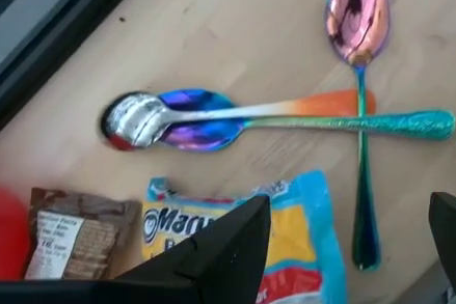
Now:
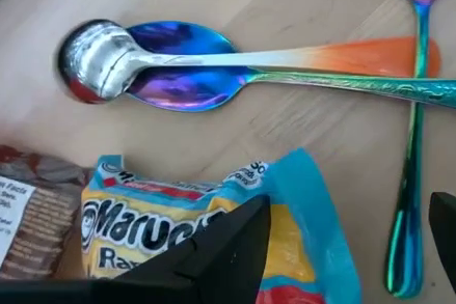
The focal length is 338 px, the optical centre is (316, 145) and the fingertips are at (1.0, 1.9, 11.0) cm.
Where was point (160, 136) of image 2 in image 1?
[180, 171]
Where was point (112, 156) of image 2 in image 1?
[159, 178]
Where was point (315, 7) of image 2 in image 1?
[288, 74]
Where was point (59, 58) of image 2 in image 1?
[102, 121]
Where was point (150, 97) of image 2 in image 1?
[174, 143]
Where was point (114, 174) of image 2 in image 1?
[163, 191]
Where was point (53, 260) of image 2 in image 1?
[101, 273]
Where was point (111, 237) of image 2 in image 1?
[173, 230]
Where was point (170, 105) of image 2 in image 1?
[190, 148]
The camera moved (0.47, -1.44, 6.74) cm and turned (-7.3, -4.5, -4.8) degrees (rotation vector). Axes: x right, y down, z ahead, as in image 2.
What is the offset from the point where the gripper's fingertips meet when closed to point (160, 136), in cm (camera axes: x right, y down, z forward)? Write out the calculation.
Same point in image 1: (180, 171)
Lens distortion: small
With the camera's turn undone = (180, 171) rotated by (7.3, 4.5, 4.8) degrees = (210, 118)
Disparity in x = 210 − 160 = 50 px
Pixels from centre = 210 − 316 = -106 px
Depth = (focal length × move right − pixels from centre × move ahead) / disparity = (338 × 0.47 − (-106) × 6.74) / 50 = (158.86 − (-714.44)) / 50 = 873.3 / 50 = 17.5 cm
Right of the camera = (x − centre x) × depth / focal length = (160 − 316) × 17.5 / 338 = -8.1 cm
Down from the camera = (y − centre y) × depth / focal length = (136 − 145) × 17.5 / 338 = -0.5 cm
From the fingertips = (right, down, depth) − fingertips = (-8.1, -0.5, 17.5) − (1.0, 1.9, 11.0) = (-9.1, -2.4, 6.5) cm
Between the fingers? no
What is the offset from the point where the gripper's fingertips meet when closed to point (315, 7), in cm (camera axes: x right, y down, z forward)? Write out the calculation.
Same point in image 1: (288, 74)
Lens distortion: small
With the camera's turn undone = (288, 74) rotated by (7.3, 4.5, 4.8) degrees = (322, 27)
Disparity in y = 27 − 7 = 20 px
Pixels from centre = 27 − 145 = -118 px
Depth = (focal length × move down − pixels from centre × move ahead) / disparity = (338 × (-1.44) − (-118) × 6.74) / 20 = (-486.72 − (-795.32)) / 20 = 308.6 / 20 = 15.4 cm
Right of the camera = (x − centre x) × depth / focal length = (315 − 316) × 15.4 / 338 = 0.0 cm
Down from the camera = (y − centre y) × depth / focal length = (7 − 145) × 15.4 / 338 = -6.3 cm
From the fingertips = (right, down, depth) − fingertips = (0.0, -6.3, 15.4) − (1.0, 1.9, 11.0) = (-1.0, -8.2, 4.4) cm
Between the fingers? no
